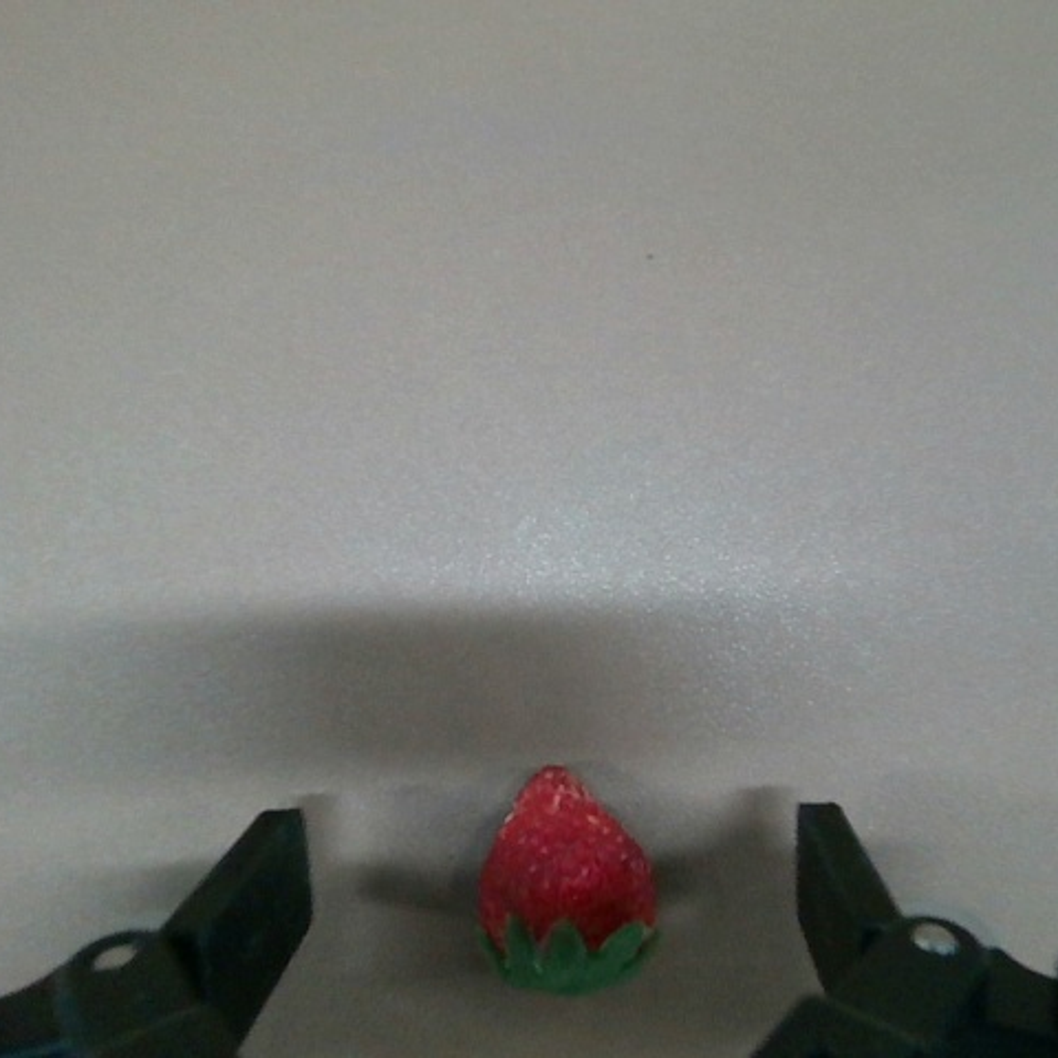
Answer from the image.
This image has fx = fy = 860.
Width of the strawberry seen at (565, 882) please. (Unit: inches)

About 1.2 inches

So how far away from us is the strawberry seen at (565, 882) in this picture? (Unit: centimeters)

About 14.7 centimeters

